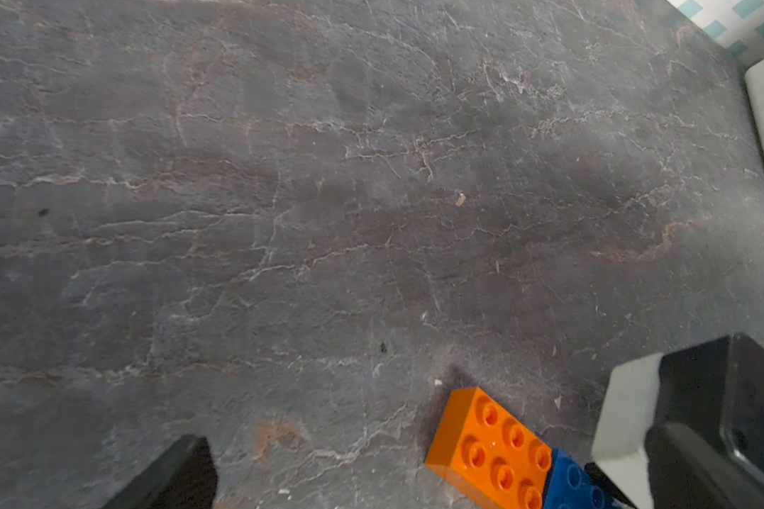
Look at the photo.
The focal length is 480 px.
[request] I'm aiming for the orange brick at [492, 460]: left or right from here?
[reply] right
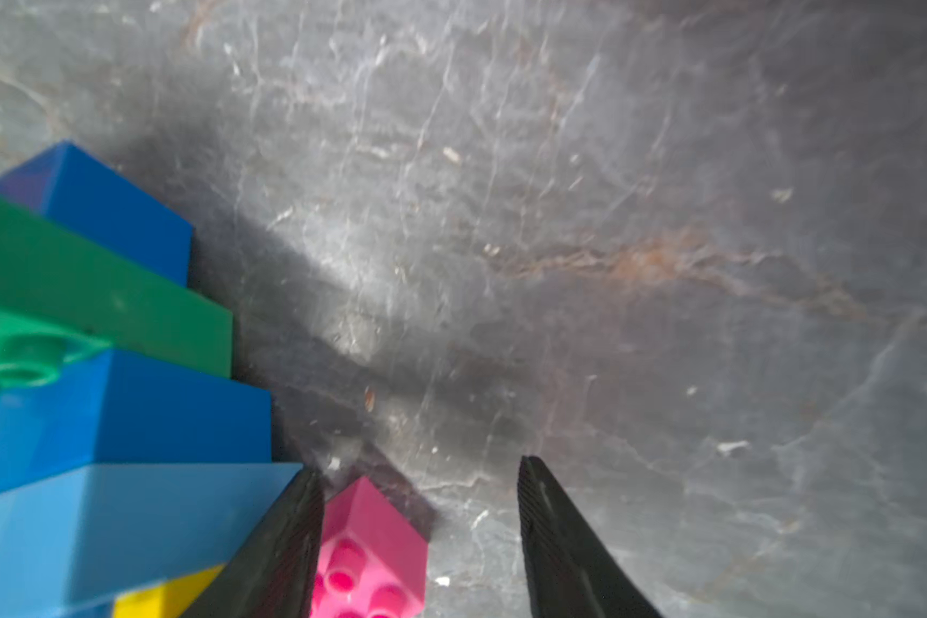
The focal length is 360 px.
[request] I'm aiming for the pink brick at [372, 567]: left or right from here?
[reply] left
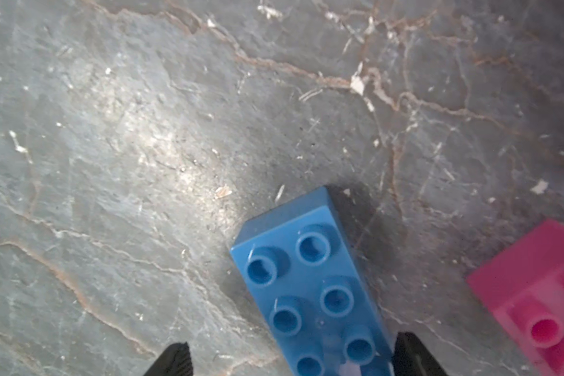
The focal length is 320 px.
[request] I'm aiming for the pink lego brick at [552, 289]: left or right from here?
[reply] right
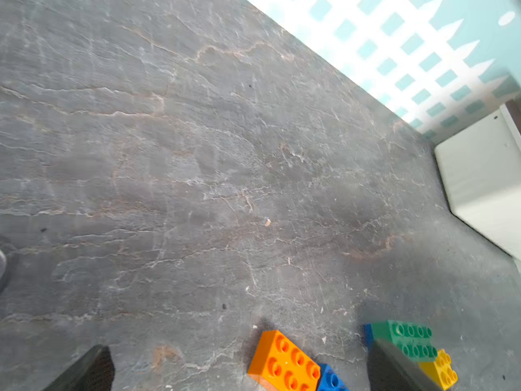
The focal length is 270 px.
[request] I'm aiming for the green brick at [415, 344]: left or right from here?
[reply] right
